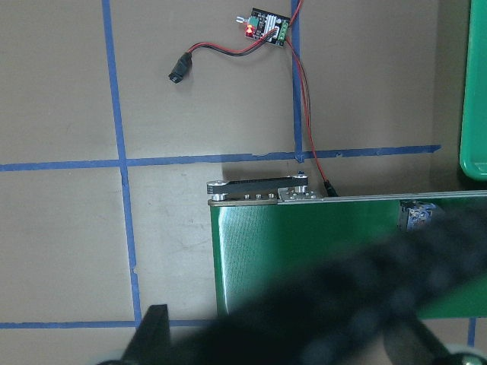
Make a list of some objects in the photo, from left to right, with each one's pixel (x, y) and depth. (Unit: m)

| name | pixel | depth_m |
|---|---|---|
| green conveyor belt | [254, 246] | 0.418 |
| small circuit board | [260, 22] | 0.438 |

